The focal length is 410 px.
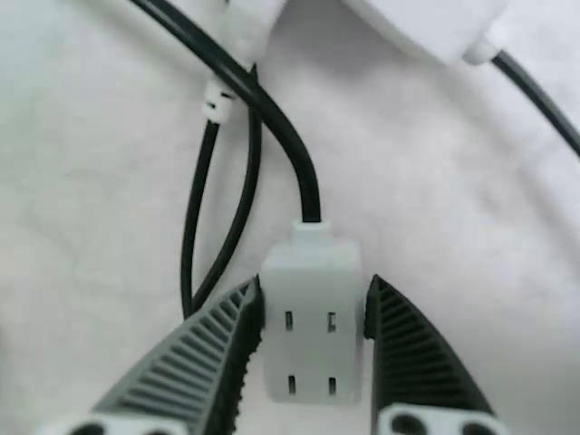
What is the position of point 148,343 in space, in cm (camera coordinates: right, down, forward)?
(-5.2, 5.2, 16.4)

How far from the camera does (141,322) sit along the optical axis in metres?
0.16

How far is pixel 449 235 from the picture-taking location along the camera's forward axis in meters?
0.14

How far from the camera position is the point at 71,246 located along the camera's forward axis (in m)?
0.14

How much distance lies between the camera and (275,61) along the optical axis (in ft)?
0.37

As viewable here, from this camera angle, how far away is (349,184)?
129 millimetres

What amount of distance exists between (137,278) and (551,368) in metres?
0.16

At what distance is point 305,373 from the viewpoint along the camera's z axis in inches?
4.84

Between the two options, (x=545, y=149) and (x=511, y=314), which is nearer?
(x=545, y=149)

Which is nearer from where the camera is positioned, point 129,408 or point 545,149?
point 129,408

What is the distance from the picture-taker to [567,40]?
0.360 ft

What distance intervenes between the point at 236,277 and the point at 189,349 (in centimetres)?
5.4

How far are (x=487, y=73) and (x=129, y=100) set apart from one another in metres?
0.10

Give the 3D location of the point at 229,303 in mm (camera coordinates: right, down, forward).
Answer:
(-14, 25, 115)

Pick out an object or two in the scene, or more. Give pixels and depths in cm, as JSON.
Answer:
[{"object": "white outlet socket", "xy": [311, 359], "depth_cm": 12.1}]

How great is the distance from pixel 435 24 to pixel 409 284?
8.7 centimetres

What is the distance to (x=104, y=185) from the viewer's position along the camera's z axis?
13.4cm
